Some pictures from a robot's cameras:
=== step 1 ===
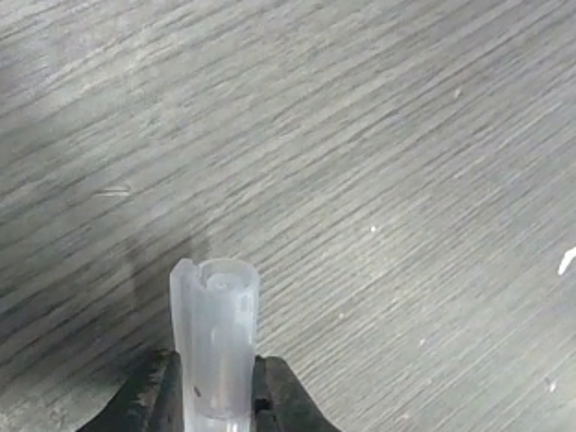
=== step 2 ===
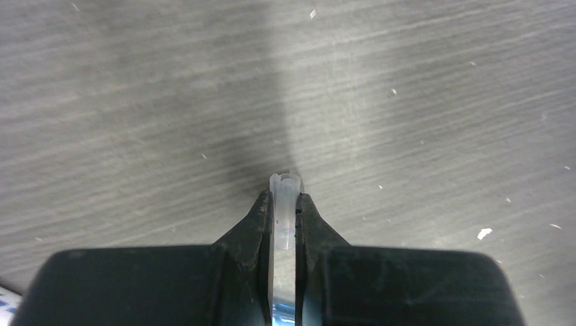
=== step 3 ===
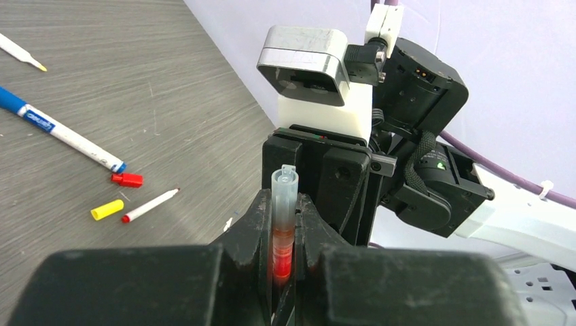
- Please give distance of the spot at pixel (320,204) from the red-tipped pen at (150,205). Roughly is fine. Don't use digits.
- Twenty-seven centimetres
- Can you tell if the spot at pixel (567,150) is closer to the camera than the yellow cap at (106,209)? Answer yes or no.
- No
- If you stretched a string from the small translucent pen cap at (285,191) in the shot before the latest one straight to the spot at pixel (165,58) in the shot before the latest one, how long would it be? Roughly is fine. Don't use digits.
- Eight centimetres
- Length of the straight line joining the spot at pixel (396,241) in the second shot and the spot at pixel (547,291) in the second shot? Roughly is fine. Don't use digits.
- Eighteen centimetres
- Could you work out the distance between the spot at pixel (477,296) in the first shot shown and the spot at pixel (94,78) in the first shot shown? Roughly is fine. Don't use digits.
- Fourteen centimetres
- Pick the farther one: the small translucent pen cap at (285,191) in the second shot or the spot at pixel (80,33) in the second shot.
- The small translucent pen cap at (285,191) in the second shot
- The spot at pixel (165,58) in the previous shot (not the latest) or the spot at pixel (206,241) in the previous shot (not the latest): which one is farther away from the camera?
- The spot at pixel (206,241) in the previous shot (not the latest)
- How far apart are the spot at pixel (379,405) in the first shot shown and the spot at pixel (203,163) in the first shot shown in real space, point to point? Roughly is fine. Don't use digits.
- Ten centimetres
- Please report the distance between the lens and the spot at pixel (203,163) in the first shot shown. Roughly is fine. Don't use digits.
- Thirteen centimetres
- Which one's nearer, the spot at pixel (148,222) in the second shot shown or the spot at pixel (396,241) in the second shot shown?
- The spot at pixel (148,222) in the second shot shown
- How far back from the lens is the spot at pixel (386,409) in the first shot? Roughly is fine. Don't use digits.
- Twenty-one centimetres
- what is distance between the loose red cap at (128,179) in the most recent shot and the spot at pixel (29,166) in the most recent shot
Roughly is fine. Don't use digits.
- Nine centimetres
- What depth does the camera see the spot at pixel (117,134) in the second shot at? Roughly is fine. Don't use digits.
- Twelve centimetres
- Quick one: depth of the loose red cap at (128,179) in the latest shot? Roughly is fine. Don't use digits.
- Thirty-five centimetres
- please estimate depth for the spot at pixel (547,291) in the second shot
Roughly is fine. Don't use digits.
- Twenty-five centimetres
